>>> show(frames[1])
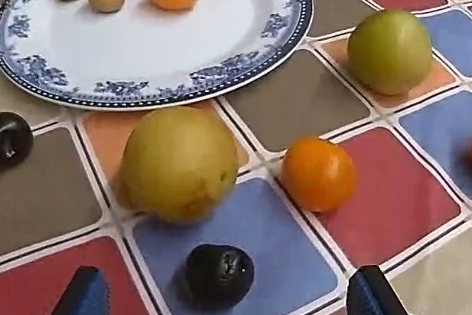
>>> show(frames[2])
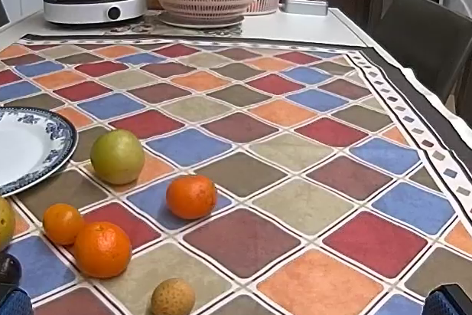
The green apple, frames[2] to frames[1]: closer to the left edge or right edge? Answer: Right edge
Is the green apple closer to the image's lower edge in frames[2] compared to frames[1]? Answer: Yes
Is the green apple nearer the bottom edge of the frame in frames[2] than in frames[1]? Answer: Yes
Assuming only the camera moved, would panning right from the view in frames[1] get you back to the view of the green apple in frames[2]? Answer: Yes
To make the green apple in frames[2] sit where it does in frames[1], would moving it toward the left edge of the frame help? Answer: No
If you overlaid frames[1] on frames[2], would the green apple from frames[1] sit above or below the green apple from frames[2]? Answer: Above
